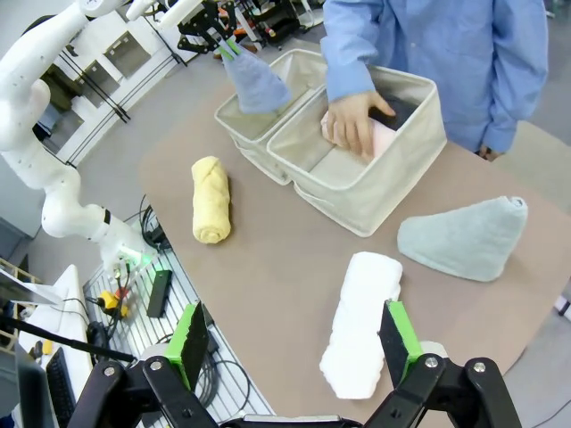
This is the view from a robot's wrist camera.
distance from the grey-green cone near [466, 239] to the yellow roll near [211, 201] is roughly 516 millimeters
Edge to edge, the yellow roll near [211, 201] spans 86 millimeters.
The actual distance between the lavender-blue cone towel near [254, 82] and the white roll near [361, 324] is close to 466 millimeters.
